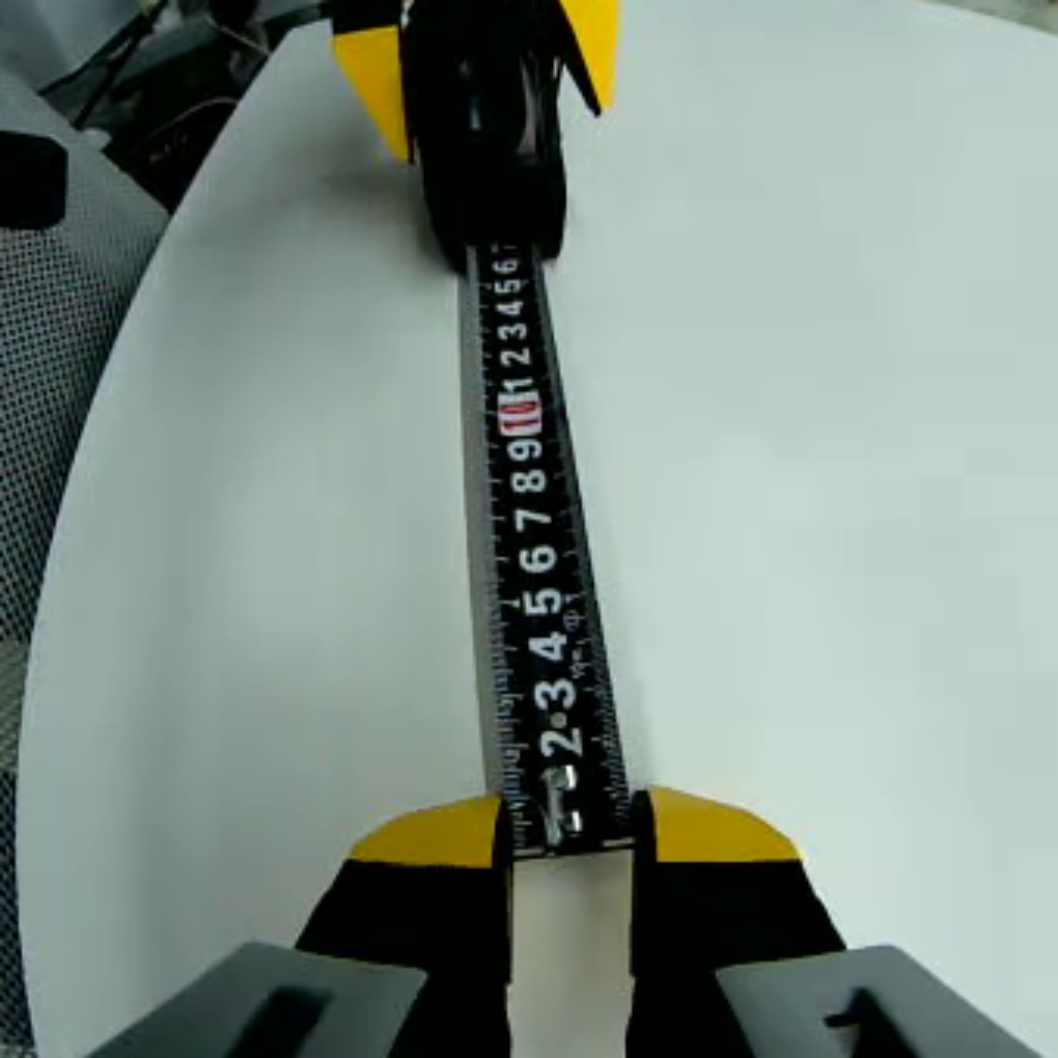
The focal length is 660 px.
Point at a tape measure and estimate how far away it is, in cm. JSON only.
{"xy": [561, 776], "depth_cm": 11.2}
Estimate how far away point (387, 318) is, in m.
0.196
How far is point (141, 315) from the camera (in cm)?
20.4
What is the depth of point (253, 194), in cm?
23.9
